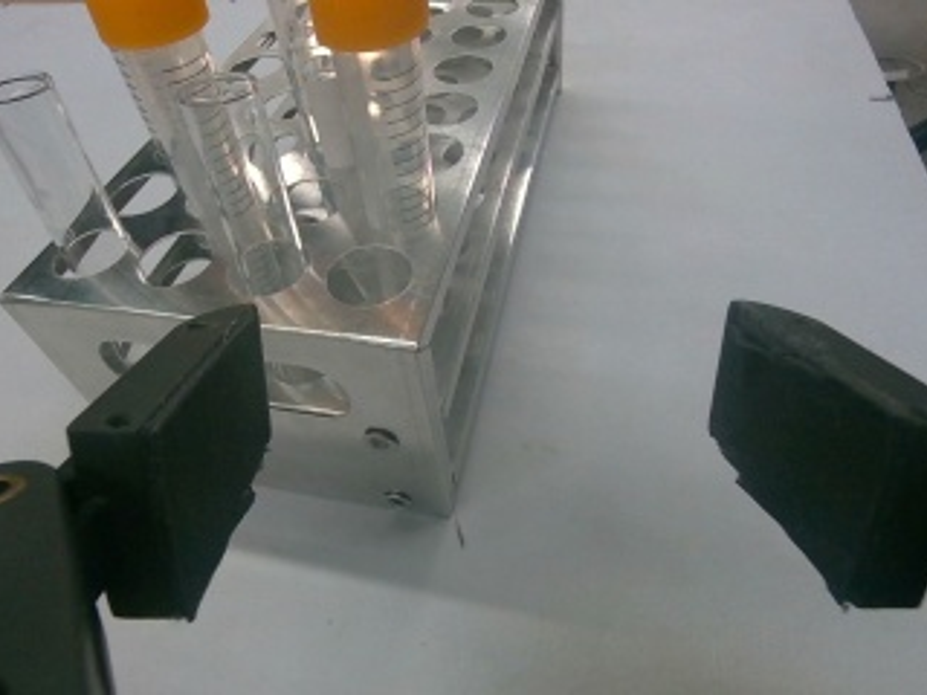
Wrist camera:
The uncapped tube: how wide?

0.015 m

